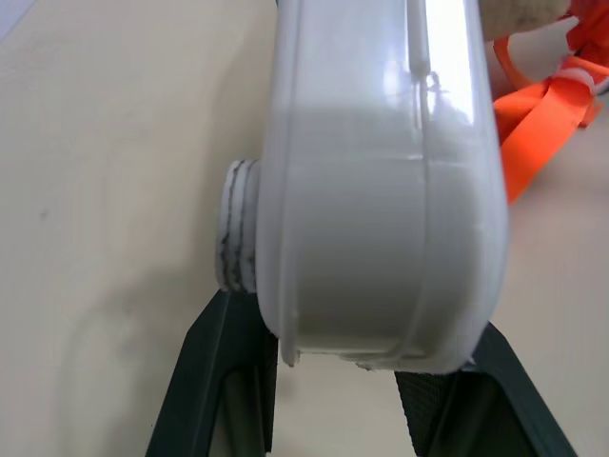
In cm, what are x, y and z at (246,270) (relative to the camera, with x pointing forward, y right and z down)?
(6.1, -0.9, 0.7)

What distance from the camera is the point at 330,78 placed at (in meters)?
0.058

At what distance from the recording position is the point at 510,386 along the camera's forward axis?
60 mm

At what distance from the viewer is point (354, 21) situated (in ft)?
0.197

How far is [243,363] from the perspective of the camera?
6.3cm

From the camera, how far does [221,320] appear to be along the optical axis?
6.9 centimetres

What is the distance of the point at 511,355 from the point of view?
64 millimetres

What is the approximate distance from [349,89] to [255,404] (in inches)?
2.20

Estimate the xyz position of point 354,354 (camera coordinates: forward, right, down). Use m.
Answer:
(0.063, 0.008, 0.021)

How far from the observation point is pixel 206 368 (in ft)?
0.204

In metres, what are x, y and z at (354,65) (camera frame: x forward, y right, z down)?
(0.058, 0.008, -0.026)

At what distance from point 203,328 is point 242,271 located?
0.053 ft

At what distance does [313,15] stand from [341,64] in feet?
0.034

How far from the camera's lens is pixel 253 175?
0.061 meters

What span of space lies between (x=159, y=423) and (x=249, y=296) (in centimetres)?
2.6

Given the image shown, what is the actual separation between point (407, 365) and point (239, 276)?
31 millimetres

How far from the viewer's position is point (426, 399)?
0.069 meters
